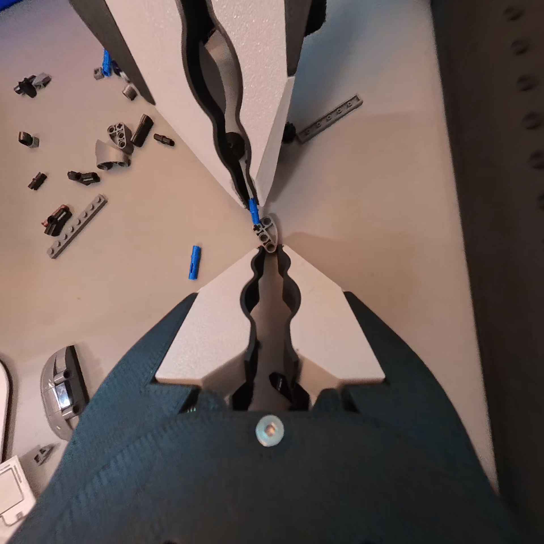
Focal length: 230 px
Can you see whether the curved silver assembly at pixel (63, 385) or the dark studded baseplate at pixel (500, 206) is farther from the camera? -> curved silver assembly
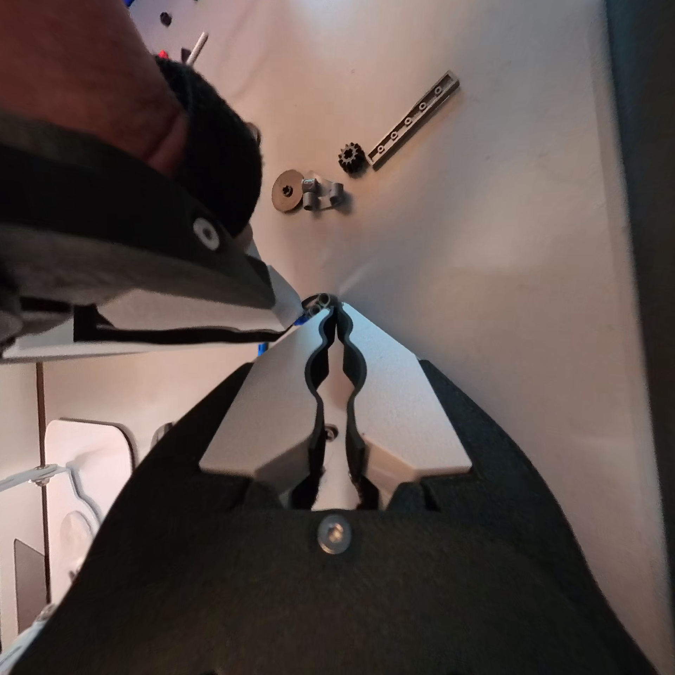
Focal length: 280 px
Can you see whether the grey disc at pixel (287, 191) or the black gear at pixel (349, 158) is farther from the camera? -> grey disc
